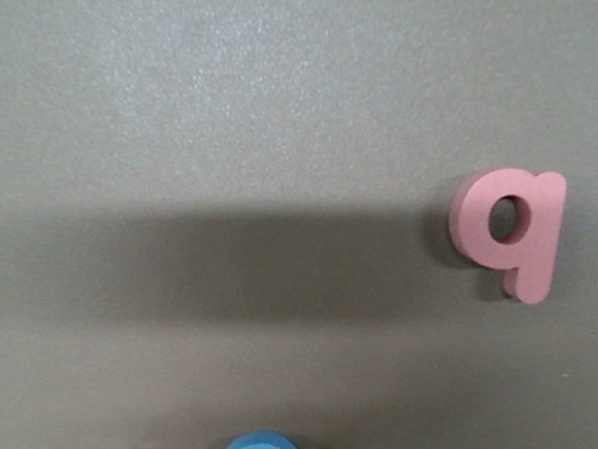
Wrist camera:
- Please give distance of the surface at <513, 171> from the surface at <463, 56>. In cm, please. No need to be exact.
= 3
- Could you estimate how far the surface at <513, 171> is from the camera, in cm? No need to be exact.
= 13
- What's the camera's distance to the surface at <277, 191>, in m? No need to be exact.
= 0.14
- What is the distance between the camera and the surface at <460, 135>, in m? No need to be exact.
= 0.14
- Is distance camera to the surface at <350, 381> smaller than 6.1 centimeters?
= No.
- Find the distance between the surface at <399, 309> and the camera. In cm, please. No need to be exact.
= 14
